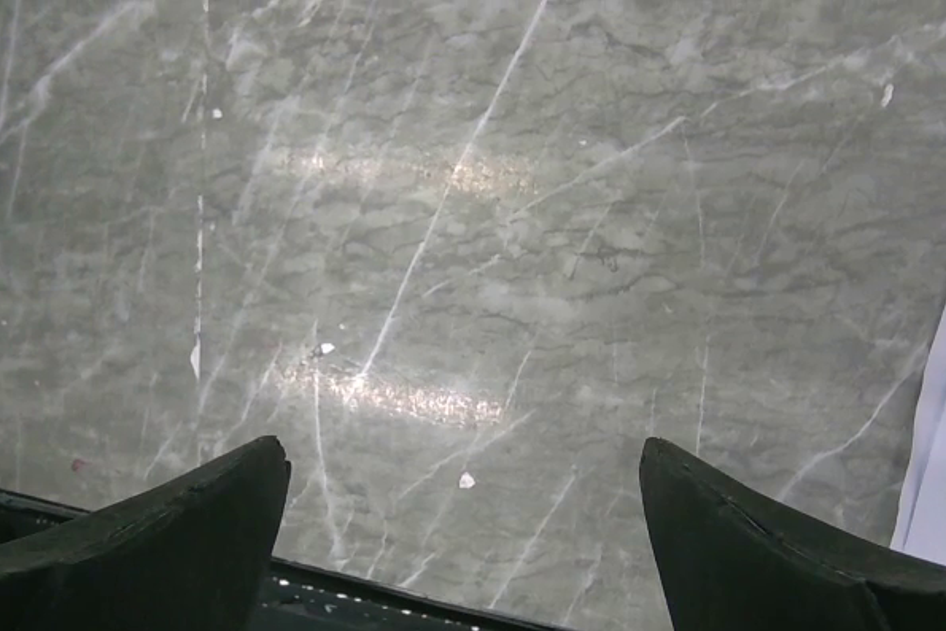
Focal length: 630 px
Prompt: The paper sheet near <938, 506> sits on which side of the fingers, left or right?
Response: Right.

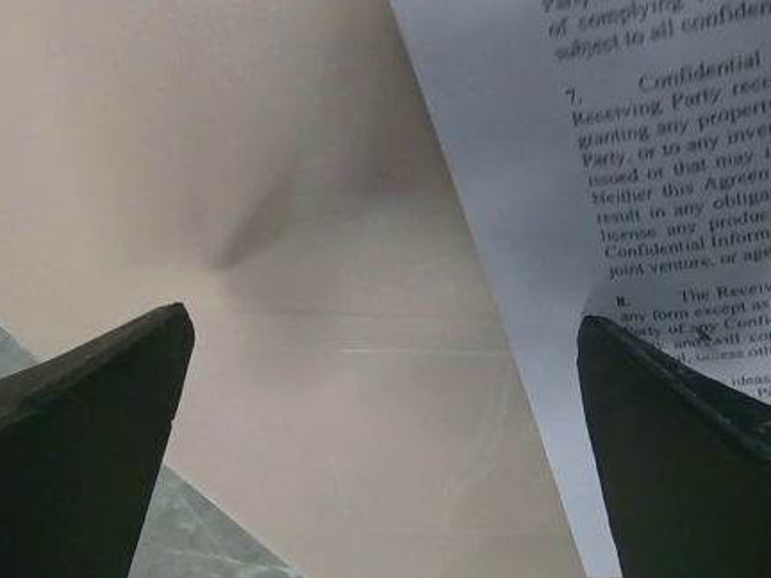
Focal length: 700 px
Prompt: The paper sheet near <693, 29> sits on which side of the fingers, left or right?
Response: Right.

